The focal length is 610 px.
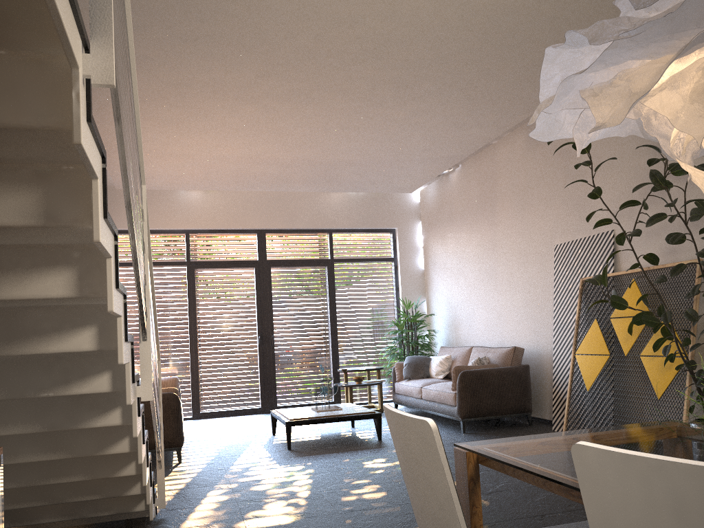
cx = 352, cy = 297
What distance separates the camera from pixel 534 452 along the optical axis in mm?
2047

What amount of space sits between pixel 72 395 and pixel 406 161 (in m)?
6.23

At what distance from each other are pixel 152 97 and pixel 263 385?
510 cm

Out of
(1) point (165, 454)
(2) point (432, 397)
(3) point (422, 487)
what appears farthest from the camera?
(2) point (432, 397)

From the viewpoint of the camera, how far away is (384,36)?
468 cm

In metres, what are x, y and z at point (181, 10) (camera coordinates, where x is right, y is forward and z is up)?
(-1.17, 4.17, 1.96)

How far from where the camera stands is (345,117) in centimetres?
639

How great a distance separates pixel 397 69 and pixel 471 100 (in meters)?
1.12

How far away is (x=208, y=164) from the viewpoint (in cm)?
779

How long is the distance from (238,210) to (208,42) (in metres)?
4.99

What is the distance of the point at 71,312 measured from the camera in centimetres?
217

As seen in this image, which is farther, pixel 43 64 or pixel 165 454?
pixel 165 454

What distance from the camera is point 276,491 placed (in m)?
4.59

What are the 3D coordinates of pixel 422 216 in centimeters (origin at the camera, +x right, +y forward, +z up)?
(120, 1033, 138)

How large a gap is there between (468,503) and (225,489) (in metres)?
3.02

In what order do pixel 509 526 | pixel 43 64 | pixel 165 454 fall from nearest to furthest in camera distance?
pixel 43 64, pixel 509 526, pixel 165 454

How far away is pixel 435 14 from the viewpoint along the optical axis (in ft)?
14.5

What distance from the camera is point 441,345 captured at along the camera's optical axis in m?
9.76

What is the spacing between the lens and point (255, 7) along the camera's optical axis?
4.19 metres

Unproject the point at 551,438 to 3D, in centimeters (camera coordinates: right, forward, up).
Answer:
(75, 228, -53)

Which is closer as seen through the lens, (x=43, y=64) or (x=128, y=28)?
(x=43, y=64)

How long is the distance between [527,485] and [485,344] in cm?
409

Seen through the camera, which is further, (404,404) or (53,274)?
(404,404)
